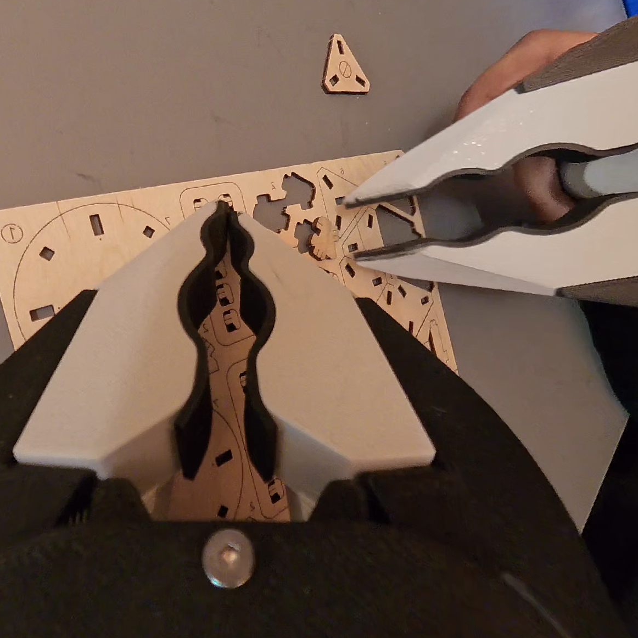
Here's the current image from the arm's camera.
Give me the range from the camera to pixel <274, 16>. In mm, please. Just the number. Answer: 165
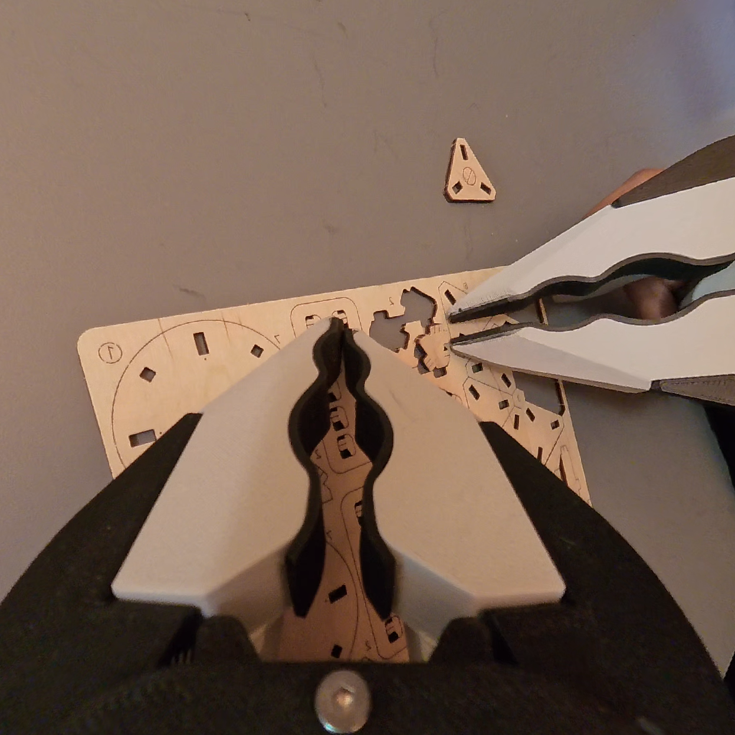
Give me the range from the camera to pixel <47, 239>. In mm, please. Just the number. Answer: 113
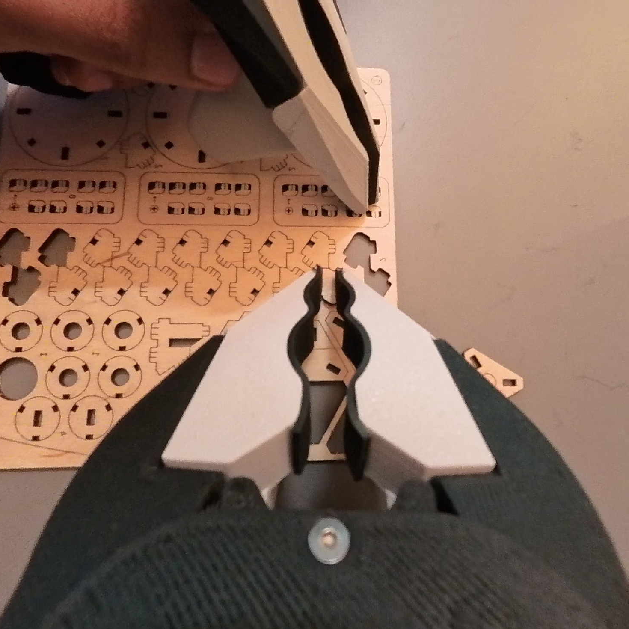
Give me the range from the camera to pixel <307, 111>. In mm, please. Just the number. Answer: 106
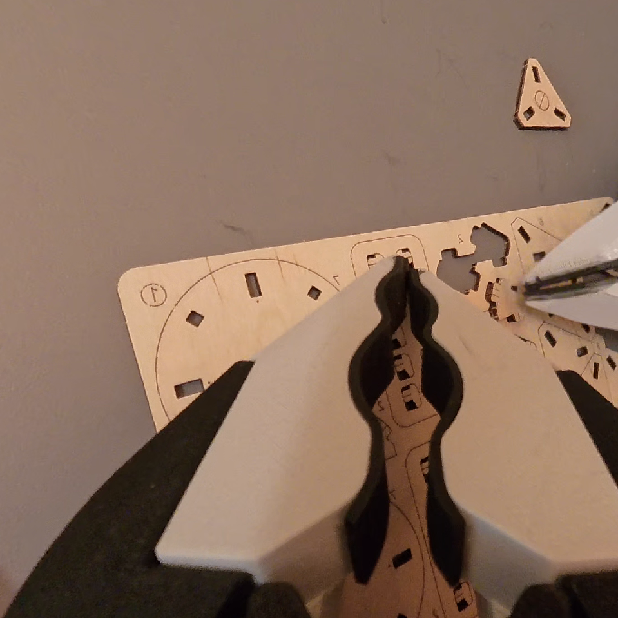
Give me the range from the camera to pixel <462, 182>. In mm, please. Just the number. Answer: 168
